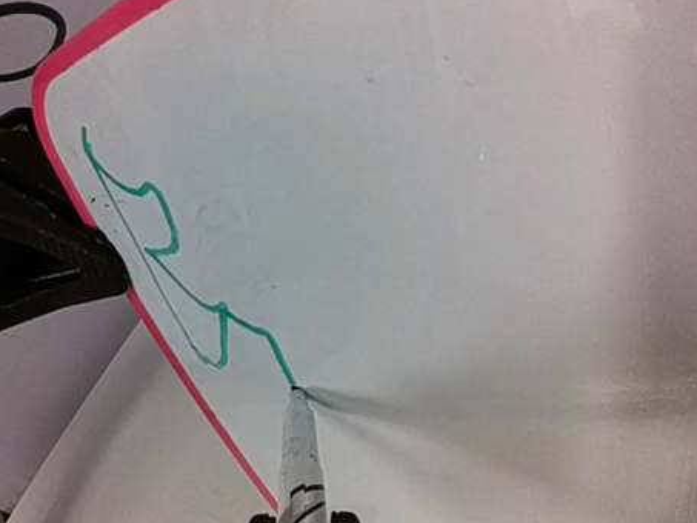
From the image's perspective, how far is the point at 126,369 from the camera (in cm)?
55.3

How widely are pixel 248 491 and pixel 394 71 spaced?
14.73 inches

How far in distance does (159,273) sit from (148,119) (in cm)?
5.3

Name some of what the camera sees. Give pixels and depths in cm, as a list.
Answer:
- white marker (299, 488): 10.5 cm

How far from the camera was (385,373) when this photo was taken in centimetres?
11.7

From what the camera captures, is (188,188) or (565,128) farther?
(188,188)

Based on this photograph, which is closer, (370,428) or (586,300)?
(586,300)

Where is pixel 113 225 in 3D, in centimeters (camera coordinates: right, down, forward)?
(-6.8, -1.1, 14.3)

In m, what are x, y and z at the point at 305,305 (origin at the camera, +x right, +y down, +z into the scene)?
(-0.010, 0.010, 0.117)

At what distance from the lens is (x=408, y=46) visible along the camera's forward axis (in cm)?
6.8

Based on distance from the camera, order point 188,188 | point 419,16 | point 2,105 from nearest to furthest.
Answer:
point 419,16 < point 188,188 < point 2,105

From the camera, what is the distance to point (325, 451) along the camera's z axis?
6.30 inches

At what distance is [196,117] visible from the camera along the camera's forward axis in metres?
0.097

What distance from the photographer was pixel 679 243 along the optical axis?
0.065 metres

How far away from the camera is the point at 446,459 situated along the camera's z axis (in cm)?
12.7

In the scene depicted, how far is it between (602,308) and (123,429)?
0.525 meters

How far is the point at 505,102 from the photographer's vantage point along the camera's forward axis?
0.066 metres

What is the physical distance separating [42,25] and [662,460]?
2.023 ft
